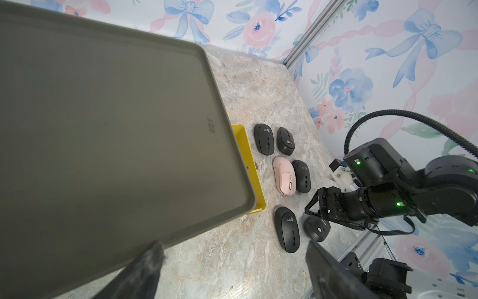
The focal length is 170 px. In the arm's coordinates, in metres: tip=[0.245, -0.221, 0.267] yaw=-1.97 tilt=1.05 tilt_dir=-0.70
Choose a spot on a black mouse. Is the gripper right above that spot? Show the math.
Black mouse: at (284, 217)
Where the gripper would land: (207, 248)
Offset right in the picture: about 0.255 m
Offset up in the picture: about 0.067 m
Picture right, in the arm's axes = (cos(yaw), sin(yaw)) = (cos(-1.97), sin(-1.97)) = (-0.389, -0.921)
Picture up, in the arm's axes = (-sin(yaw), cos(yaw)) = (0.921, -0.389)
Move = offset right * picture right + offset up * picture up = 0.255 * (-0.389, -0.921) + 0.067 * (0.921, -0.389) = (-0.037, -0.261) m
New position = tip + move = (0.245, -0.221) + (-0.037, -0.261) = (0.208, -0.482) m
Length of the move = sqrt((-0.037)^2 + (-0.261)^2) = 0.264 m
Lined up (within 0.02 m)? 0.264 >= 0.02, so no
